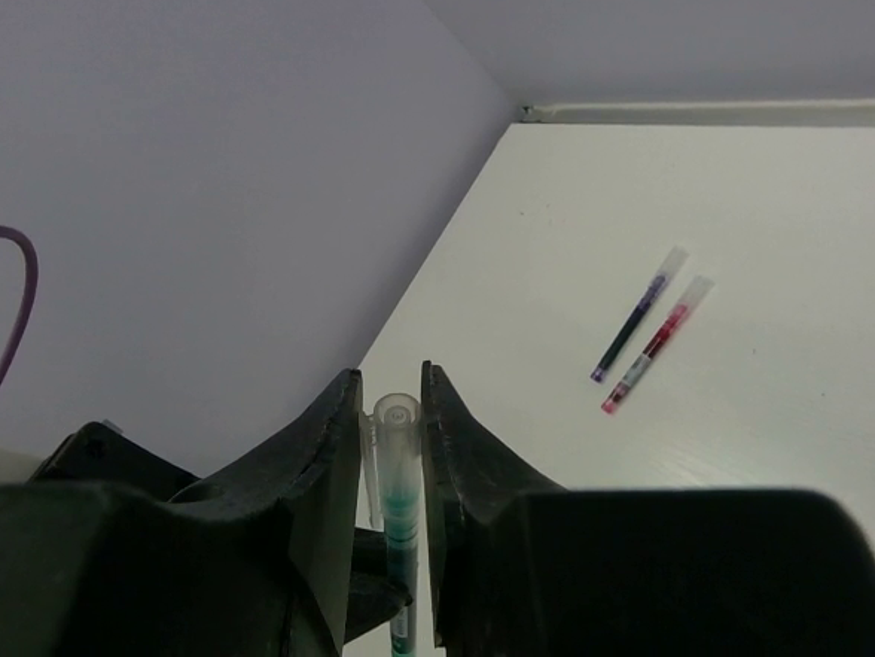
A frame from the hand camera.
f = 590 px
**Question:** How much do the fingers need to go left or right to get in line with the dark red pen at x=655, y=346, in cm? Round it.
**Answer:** It comes to 21 cm right.

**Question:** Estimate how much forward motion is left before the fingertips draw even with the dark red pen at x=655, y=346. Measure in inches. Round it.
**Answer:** That'd be 8 in.

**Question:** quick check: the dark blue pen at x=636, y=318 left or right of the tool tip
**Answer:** Going by the photo, right.

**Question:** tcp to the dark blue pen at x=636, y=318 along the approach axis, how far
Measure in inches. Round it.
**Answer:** 10 in more.

